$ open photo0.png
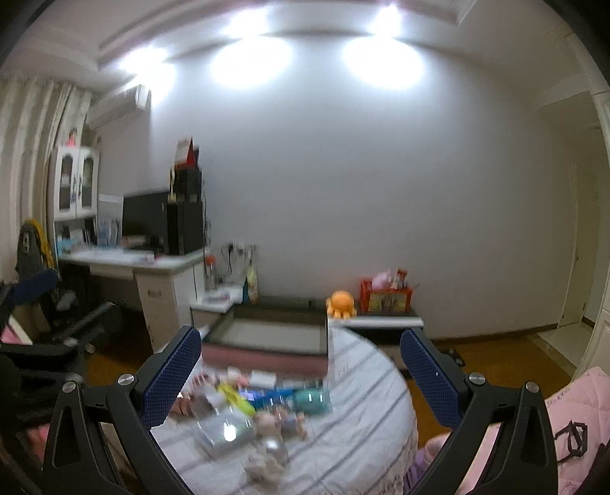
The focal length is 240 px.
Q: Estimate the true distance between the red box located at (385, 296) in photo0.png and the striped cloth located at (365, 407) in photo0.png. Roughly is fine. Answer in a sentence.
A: The real-world distance between the red box located at (385, 296) in photo0.png and the striped cloth located at (365, 407) in photo0.png is approximately 1.2 m.
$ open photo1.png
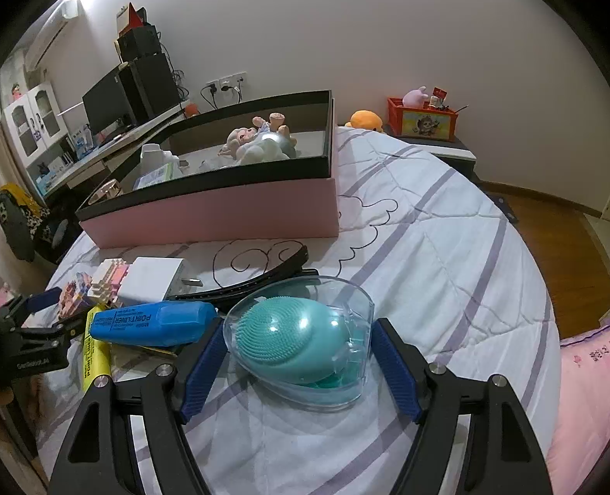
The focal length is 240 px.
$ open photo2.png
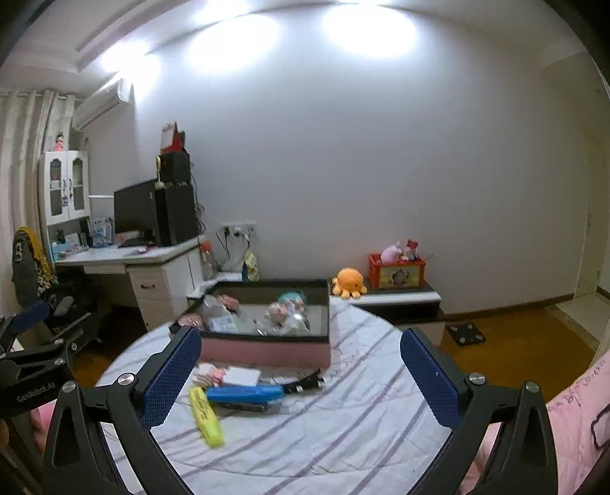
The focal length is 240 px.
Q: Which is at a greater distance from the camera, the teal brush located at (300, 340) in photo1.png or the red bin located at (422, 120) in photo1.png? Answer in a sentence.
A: Comparing the teal brush located at (300, 340) in photo1.png with the red bin located at (422, 120) in photo1.png, the object at greater depth is the red bin.
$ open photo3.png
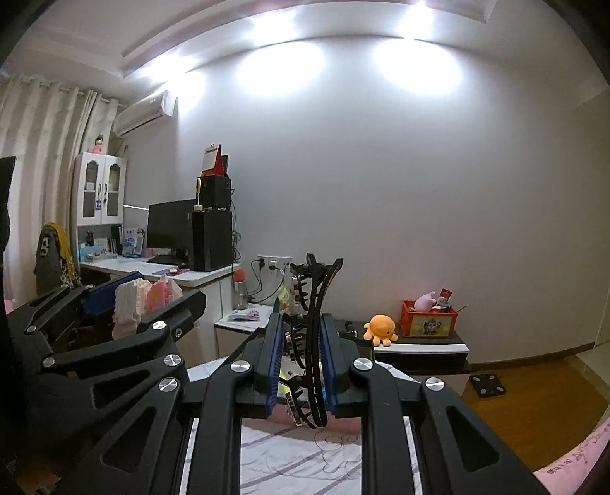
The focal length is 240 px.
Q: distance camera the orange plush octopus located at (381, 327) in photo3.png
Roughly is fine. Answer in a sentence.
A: From where the picture was taken, the orange plush octopus located at (381, 327) in photo3.png is about 1.2 m away.
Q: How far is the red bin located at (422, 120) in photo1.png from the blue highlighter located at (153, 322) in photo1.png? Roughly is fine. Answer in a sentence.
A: The red bin located at (422, 120) in photo1.png and the blue highlighter located at (153, 322) in photo1.png are 1.2 m apart.
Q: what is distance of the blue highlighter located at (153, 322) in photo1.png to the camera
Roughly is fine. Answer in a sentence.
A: The scene depth at the blue highlighter located at (153, 322) in photo1.png is 0.1 m.
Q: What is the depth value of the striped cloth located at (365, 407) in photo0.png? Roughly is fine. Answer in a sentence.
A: In camera coordinates, the striped cloth located at (365, 407) in photo0.png has a depth of 0.3 m.
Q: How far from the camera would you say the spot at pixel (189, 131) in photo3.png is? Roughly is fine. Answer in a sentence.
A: The distance from the camera to the spot at pixel (189, 131) in photo3.png is 1.6 m.
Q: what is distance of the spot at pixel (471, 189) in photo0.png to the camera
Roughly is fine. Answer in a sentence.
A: Relative to the camera, the spot at pixel (471, 189) in photo0.png sits at a depth of 1.5 m.
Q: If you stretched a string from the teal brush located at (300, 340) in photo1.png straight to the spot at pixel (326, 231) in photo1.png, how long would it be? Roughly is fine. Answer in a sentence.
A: Measured in 3D, the distance from the teal brush located at (300, 340) in photo1.png to the spot at pixel (326, 231) in photo1.png is 0.1 m.
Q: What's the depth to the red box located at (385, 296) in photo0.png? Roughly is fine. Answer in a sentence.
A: The picture puts the red box located at (385, 296) in photo0.png at a depth of 1.4 m.
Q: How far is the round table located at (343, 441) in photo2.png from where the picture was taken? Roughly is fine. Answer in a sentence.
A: Relative to the camera, the round table located at (343, 441) in photo2.png sits at a depth of 0.2 m.
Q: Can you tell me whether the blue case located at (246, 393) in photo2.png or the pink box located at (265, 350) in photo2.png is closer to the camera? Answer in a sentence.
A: Looking at the blue case located at (246, 393) in photo2.png and the pink box located at (265, 350) in photo2.png, what sits nearer the lens is the blue case.
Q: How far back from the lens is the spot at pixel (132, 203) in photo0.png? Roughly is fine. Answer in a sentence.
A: The spot at pixel (132, 203) in photo0.png sits 1.5 m from the camera.
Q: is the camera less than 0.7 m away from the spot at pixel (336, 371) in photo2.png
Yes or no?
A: Yes
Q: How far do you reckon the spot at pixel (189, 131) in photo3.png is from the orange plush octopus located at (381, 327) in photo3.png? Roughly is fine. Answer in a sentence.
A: Taking depth into account, the spot at pixel (189, 131) in photo3.png and the orange plush octopus located at (381, 327) in photo3.png are 2.0 m apart.
